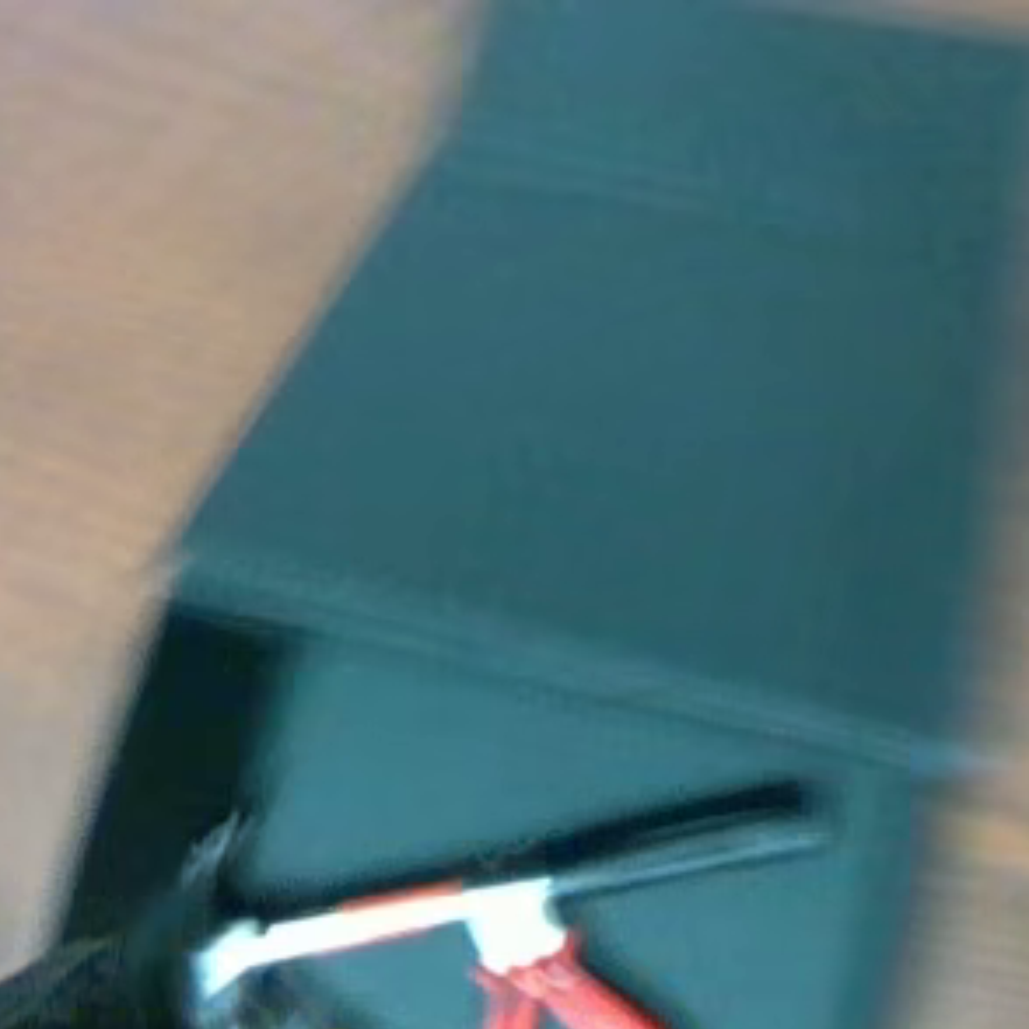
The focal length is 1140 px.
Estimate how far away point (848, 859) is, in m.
0.334
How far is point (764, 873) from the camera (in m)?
0.335
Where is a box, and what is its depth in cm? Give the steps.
Position in the image: (589, 530)
Endpoints: (213, 491), (965, 700)
Span in pixels = sqrt((965 - 213)**2 + (700 - 491)**2) = 781 px
Real span ~ 19.7 cm
Depth = focal length * real span / span in pixels = 1140 * 19.7 / 781 = 28.8 cm
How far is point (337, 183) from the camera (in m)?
0.377
